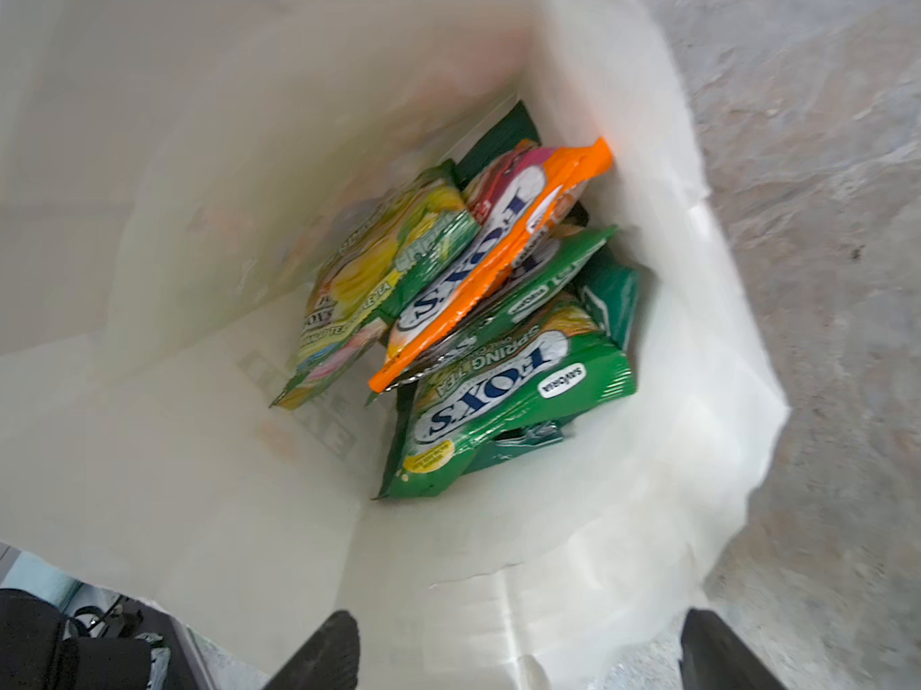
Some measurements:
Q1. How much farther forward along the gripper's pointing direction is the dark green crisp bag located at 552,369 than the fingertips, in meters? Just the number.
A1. 0.133

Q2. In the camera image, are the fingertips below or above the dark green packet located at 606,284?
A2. below

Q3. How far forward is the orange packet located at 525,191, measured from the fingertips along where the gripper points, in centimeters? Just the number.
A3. 15.2

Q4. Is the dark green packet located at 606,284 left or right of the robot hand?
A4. right

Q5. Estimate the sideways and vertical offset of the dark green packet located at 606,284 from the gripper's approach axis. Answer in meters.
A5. right 0.046, then up 0.023

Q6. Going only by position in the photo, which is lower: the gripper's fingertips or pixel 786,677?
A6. pixel 786,677

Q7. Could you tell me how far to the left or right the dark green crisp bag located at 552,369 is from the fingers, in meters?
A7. right 0.018

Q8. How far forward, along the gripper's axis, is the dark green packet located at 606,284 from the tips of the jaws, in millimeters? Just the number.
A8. 159

